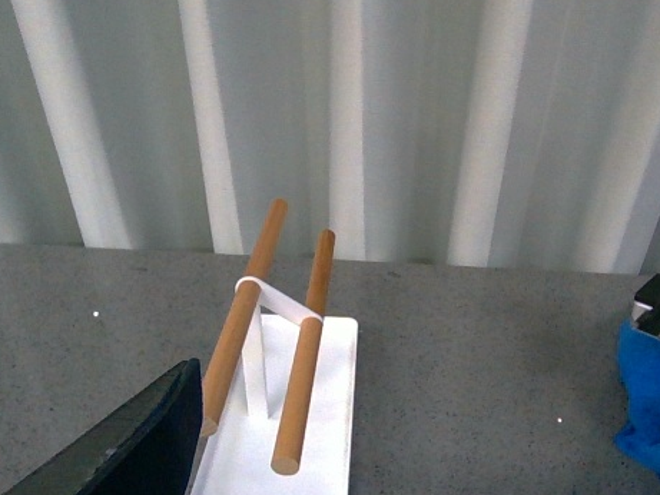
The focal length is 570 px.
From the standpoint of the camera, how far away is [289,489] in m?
0.41

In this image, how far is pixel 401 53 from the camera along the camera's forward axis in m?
0.56

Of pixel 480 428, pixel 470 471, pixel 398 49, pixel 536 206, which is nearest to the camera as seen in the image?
pixel 470 471

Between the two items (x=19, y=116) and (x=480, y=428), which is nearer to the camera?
(x=480, y=428)

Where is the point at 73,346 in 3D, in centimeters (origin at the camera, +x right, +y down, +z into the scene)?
(-23.6, 9.3, 54.6)

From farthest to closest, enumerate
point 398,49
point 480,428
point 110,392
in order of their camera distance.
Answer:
point 398,49 → point 110,392 → point 480,428

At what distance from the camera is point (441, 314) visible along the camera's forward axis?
23.18 inches

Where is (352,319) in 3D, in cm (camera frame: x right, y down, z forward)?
(2.3, 7.1, 56.2)

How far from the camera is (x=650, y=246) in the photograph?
0.67 metres

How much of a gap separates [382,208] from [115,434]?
1.888 feet

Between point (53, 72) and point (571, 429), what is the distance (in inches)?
22.86

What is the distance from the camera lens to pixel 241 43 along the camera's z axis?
565 mm

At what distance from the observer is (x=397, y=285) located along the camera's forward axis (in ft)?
2.09

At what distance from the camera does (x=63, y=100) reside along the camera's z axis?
1.959 feet

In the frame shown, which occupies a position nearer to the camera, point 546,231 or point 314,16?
point 314,16

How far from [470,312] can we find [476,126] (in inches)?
7.69

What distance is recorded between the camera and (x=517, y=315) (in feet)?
1.93

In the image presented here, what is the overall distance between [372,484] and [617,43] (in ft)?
1.57

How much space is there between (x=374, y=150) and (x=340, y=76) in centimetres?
8.3

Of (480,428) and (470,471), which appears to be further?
(480,428)

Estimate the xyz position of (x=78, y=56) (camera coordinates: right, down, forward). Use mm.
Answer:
(-242, -185, 578)

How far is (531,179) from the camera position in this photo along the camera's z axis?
0.62 m

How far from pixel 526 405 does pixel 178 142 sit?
465mm
